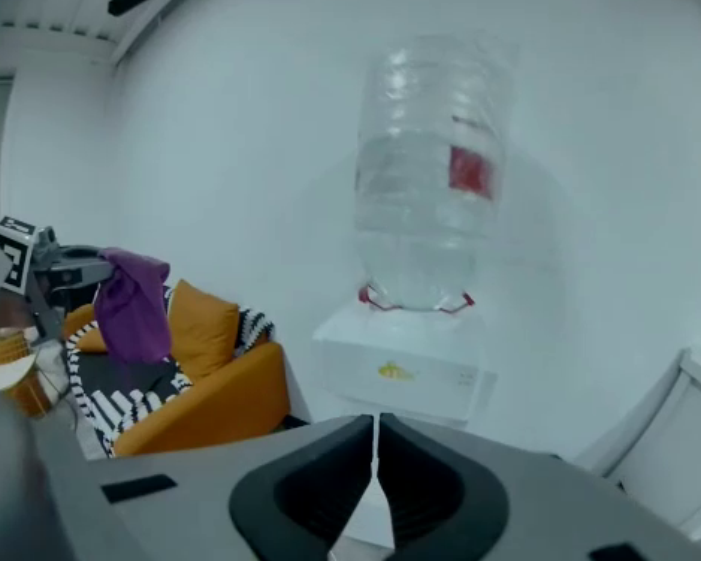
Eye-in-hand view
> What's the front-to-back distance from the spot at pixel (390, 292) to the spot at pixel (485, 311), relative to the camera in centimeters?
about 20.3 cm
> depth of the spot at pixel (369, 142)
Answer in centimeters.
about 33.1 cm
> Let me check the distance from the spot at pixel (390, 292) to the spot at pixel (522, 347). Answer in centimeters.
about 51.9 cm
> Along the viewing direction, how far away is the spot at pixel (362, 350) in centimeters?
about 33.0 cm
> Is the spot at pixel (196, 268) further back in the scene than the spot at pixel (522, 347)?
yes
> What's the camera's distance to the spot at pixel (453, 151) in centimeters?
about 27.4 cm
